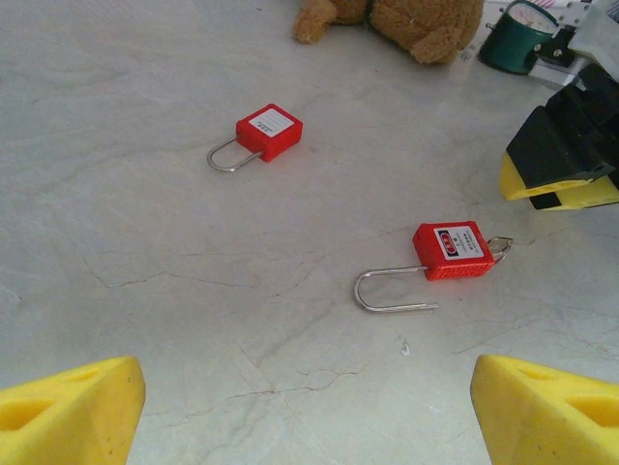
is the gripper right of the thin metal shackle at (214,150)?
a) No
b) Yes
b) Yes
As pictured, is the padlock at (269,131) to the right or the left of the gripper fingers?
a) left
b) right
a) left
